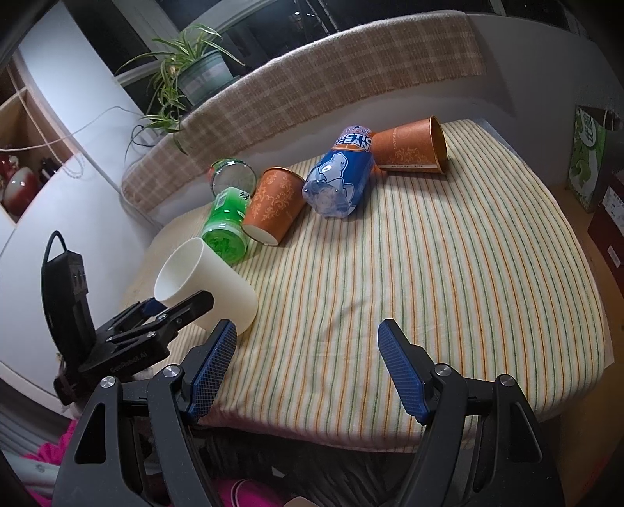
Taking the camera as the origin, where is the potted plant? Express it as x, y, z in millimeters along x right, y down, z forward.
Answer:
-267, -445, 389
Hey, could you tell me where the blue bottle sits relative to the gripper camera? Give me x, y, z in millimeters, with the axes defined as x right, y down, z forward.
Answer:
29, -76, 240
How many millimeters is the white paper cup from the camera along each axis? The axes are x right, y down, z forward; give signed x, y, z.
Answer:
-136, 19, 229
